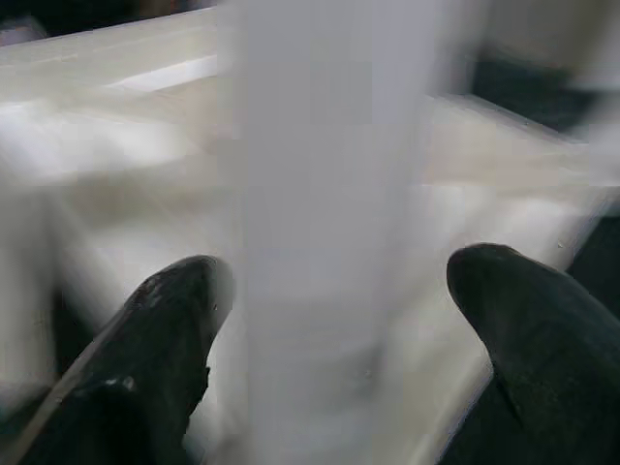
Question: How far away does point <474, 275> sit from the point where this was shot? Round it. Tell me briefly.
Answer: Roughly 9 cm from the viewpoint.

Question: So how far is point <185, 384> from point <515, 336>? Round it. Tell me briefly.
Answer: The distance is about 6 cm.

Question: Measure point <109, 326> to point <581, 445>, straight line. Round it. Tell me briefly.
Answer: Looks like 8 cm.

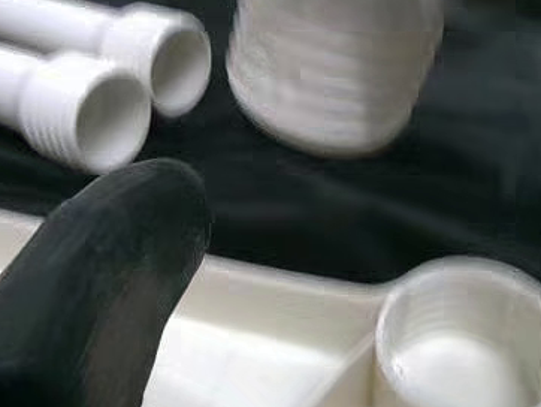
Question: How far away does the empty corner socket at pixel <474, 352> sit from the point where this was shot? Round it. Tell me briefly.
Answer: Roughly 18 cm from the viewpoint.

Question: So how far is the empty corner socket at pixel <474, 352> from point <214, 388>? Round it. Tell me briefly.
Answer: The distance is about 8 cm.

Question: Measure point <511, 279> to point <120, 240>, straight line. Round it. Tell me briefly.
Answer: Looks like 14 cm.

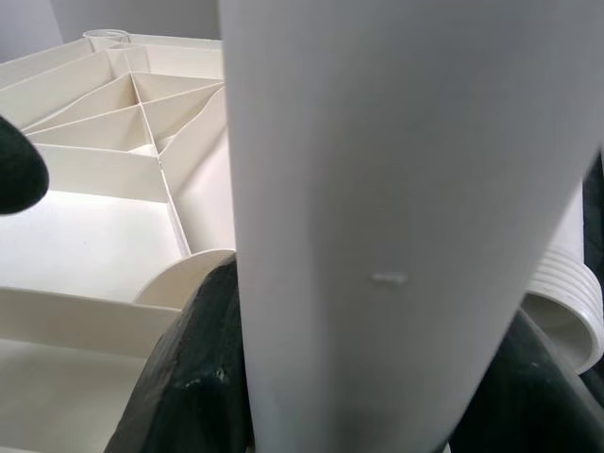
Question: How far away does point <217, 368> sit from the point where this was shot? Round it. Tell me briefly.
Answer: Roughly 5 cm from the viewpoint.

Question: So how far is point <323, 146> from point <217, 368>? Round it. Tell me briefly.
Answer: The distance is about 3 cm.

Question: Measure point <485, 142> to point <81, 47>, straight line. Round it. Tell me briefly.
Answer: Looks like 48 cm.

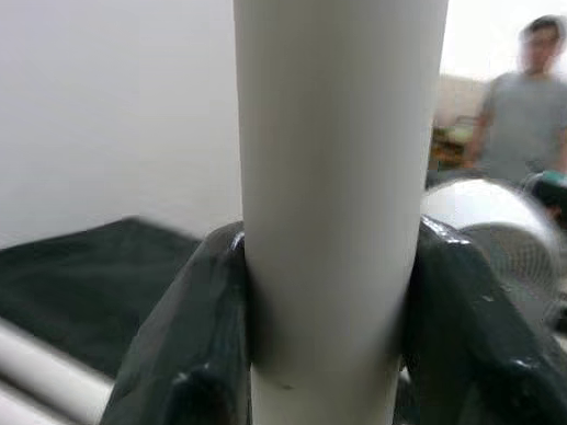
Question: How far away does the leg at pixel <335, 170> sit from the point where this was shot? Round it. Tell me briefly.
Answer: Roughly 6 cm from the viewpoint.

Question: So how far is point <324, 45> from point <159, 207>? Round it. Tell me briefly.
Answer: The distance is about 79 cm.

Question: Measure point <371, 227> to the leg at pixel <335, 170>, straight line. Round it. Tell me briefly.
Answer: Looks like 1 cm.

